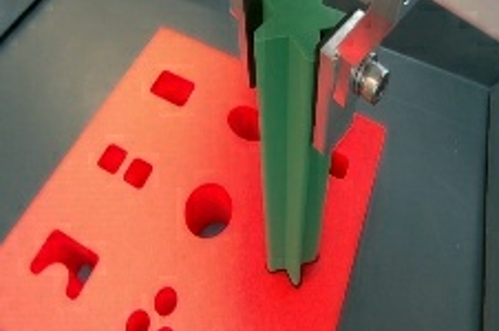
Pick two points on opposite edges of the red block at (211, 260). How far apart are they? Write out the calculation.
True size: about 22.7 cm
Endpoints: (47, 184), (336, 318)
Apparent size = sqrt((336 - 47)^2 + (318 - 184)^2) = 319 px
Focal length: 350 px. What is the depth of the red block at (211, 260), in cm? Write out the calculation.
Distance = focal length * true size / apparent size = 350 * 22.7 / 319 = 24.9 cm
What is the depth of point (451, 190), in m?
0.333
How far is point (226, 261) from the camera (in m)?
0.242
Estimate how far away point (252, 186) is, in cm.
26.8
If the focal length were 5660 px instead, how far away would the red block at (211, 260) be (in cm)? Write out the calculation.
Distance = focal length * true size / apparent size = 5660 * 22.7 / 319 = 402.8 cm
